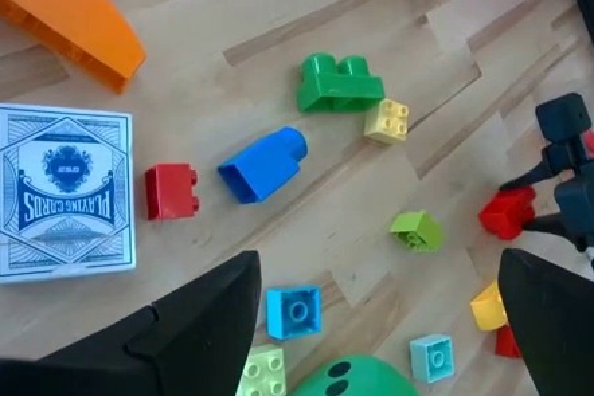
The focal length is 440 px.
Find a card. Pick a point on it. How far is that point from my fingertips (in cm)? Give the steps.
Where the fingertips would meet: at (385, 267), depth ≈ 11.0 cm
Card: at (63, 189), depth ≈ 23.1 cm
Ahead = object depth - fingertip depth = 23.1 - 11.0 = 12.1 cm
Right of the fingertips ≈ -16.0 cm
Down from the fingertips ≈ -2.0 cm
Total distance = √(ahead² + right² + down²) = √(12.1² + (-16.0)² + (-2.0)²) = 20.2 cm
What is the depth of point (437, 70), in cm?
44.0
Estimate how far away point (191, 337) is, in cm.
6.9
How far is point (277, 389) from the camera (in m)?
0.28
